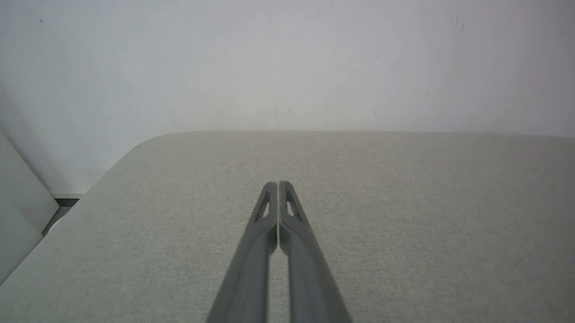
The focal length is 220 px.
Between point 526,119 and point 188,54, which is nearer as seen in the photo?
point 188,54

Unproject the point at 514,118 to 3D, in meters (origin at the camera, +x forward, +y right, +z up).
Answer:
(0.610, 0.665, 0.110)

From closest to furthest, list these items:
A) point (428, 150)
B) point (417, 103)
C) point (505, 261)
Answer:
point (505, 261) → point (428, 150) → point (417, 103)

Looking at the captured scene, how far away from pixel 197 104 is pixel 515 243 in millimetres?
632

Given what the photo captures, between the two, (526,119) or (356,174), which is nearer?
(356,174)

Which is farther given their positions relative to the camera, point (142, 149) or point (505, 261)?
point (142, 149)

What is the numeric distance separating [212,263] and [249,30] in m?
0.468

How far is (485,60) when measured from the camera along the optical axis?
1.703 feet

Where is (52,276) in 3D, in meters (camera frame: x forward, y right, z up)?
(0.203, -0.230, -0.118)

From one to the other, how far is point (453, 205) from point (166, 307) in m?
0.312

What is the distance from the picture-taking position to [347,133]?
0.442 meters

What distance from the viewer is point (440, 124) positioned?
0.618m

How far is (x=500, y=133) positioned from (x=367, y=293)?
0.757 m

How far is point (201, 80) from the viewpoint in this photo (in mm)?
541

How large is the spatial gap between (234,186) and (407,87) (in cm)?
50.9

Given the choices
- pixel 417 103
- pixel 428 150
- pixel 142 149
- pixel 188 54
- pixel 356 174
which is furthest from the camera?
pixel 417 103

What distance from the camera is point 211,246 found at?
0.219m

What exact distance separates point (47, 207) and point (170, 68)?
2.277 ft

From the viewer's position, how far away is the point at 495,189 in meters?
0.281

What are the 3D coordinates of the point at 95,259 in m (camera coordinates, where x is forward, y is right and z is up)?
(0.215, -0.191, -0.104)

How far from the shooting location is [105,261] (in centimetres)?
21.2

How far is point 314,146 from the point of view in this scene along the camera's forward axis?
385 mm

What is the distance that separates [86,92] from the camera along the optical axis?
551 millimetres
